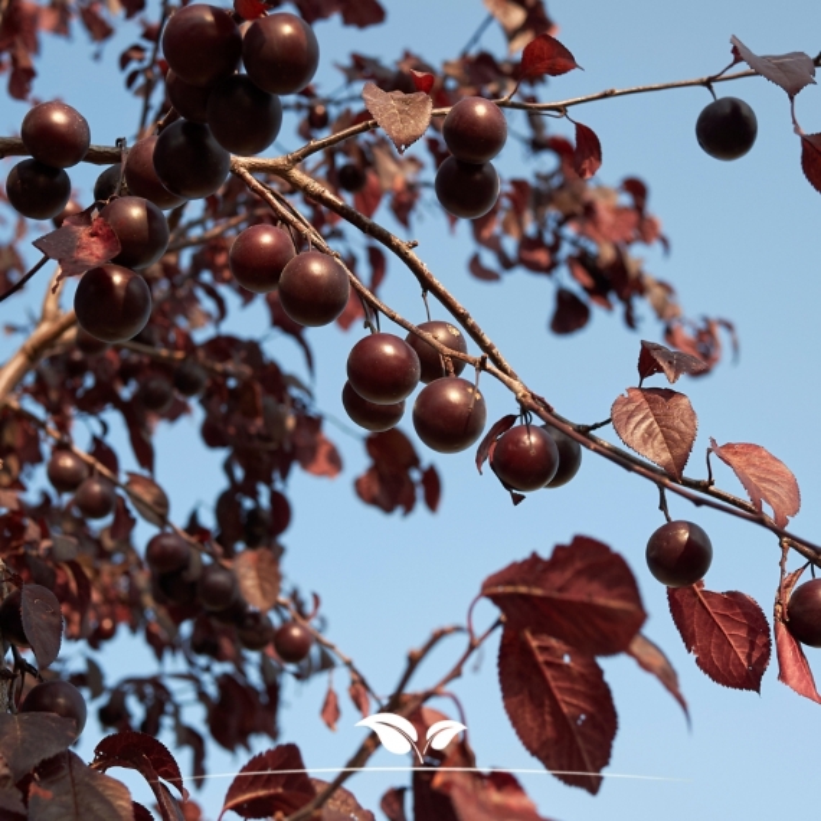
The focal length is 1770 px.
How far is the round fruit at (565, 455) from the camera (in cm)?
65.9
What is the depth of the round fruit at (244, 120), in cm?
64.5
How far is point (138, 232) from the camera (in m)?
0.65
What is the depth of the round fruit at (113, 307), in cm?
65.2
